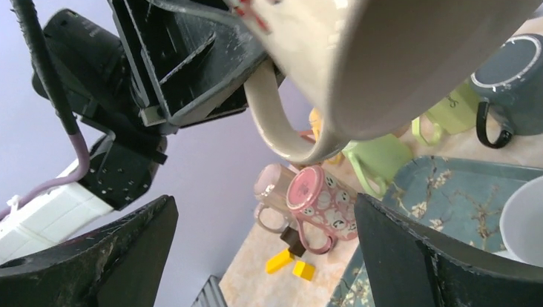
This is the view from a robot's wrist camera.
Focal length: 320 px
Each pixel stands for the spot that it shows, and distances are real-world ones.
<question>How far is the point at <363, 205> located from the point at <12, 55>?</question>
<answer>approximately 799 millimetres</answer>
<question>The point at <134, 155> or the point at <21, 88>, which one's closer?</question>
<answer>the point at <134, 155></answer>
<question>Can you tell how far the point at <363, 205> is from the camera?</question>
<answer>approximately 134 millimetres</answer>
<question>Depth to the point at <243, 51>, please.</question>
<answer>approximately 131 millimetres</answer>
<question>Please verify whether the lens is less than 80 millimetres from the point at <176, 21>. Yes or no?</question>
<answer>no</answer>
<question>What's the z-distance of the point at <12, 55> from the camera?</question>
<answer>approximately 653 millimetres</answer>
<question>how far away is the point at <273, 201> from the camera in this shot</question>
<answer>approximately 625 millimetres</answer>
